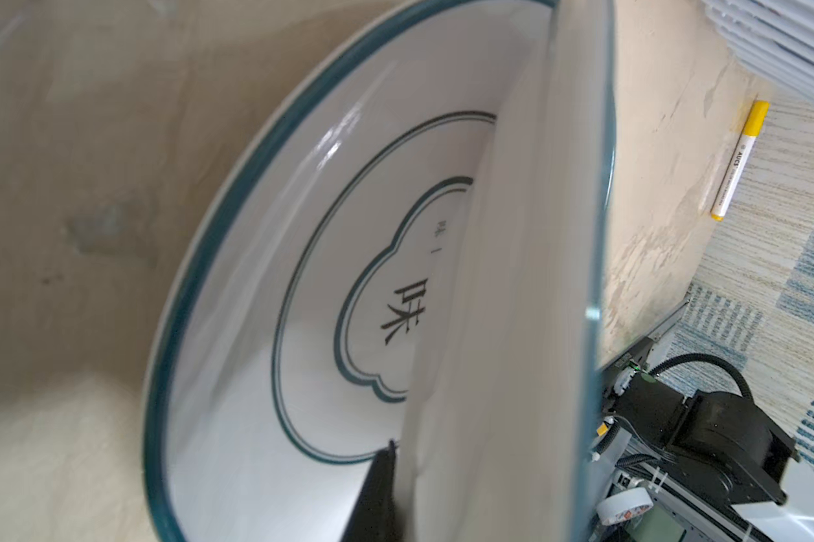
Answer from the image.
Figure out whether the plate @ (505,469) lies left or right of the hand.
Right.
